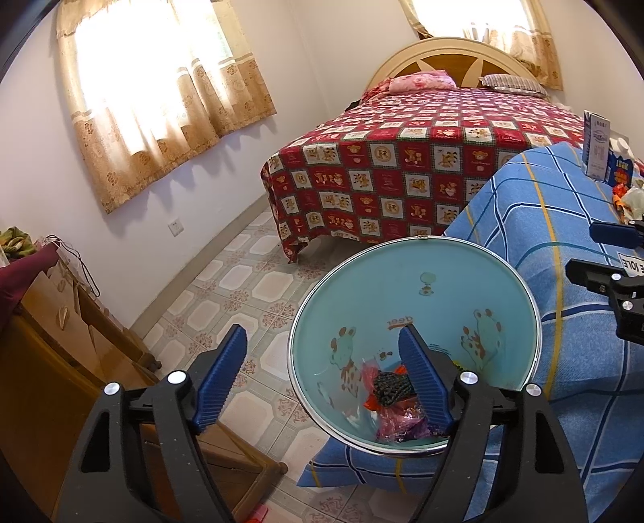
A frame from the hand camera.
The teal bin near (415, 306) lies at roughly 32.0cm from the camera.
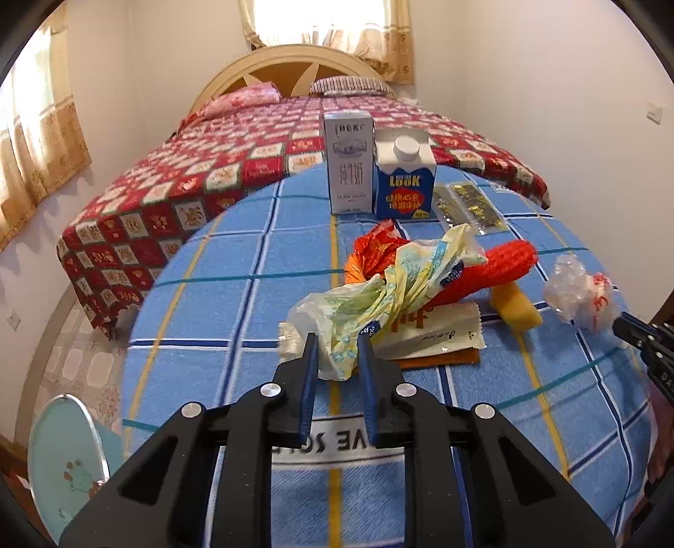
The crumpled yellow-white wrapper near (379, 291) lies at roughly 14.6cm from the camera.
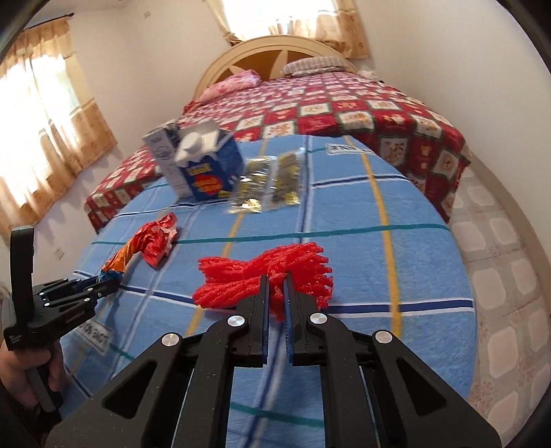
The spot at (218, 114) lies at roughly 99.6cm from the camera.
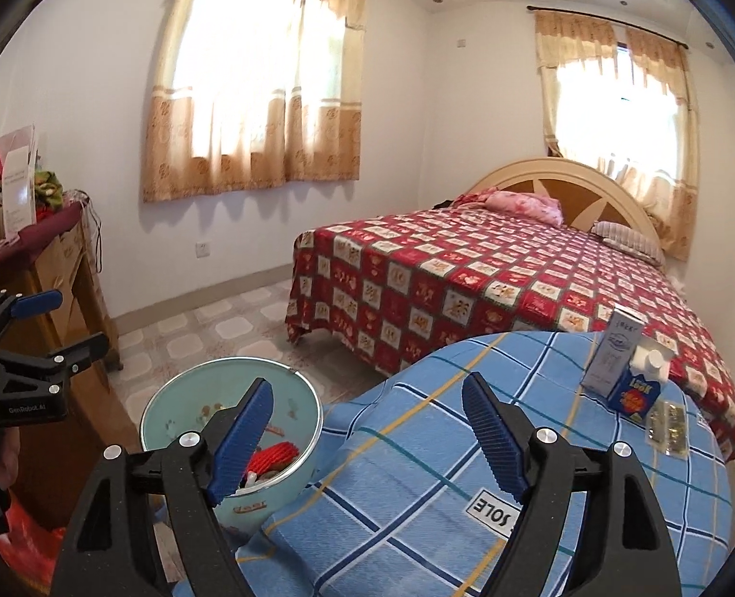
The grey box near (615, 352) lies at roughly 30.1cm from the camera.
